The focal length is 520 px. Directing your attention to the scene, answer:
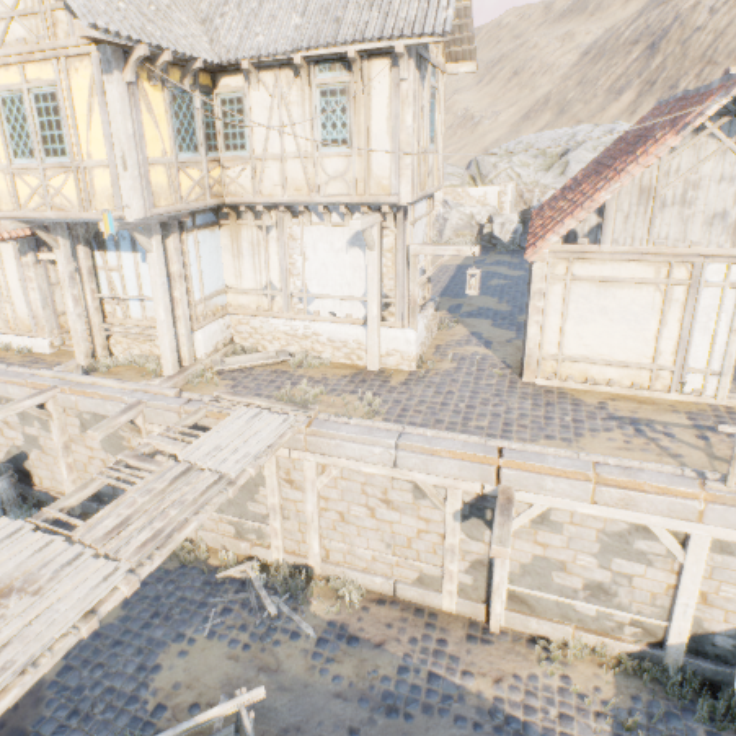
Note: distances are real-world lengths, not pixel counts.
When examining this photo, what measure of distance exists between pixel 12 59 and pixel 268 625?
1164 cm

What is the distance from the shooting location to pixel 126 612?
33.6ft

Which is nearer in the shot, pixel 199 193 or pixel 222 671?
pixel 222 671

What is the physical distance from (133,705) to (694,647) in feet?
30.0

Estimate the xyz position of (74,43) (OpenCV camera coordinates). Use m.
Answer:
(-5.14, -5.68, 8.30)

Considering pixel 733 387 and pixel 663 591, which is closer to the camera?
pixel 663 591

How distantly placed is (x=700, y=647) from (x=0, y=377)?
601 inches

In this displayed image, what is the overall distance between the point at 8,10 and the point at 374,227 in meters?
7.97

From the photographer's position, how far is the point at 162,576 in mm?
11091

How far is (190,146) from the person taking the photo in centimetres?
1063

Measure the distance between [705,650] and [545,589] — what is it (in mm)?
2461

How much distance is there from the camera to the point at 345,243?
1227 cm

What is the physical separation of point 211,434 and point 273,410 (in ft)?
4.76

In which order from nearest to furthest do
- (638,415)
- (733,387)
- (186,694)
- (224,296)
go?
(186,694)
(638,415)
(733,387)
(224,296)

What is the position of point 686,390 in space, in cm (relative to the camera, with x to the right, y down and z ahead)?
(641, 40, 1125)

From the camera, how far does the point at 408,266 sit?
12086 millimetres

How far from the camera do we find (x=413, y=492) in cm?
984

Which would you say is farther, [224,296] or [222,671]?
[224,296]

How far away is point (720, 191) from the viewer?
9647 mm

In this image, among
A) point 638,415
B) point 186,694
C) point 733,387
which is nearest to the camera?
point 186,694

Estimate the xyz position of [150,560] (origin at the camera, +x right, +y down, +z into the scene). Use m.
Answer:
(-2.79, 2.44, 6.68)

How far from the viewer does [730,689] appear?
905cm

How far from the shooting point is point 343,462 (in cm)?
990
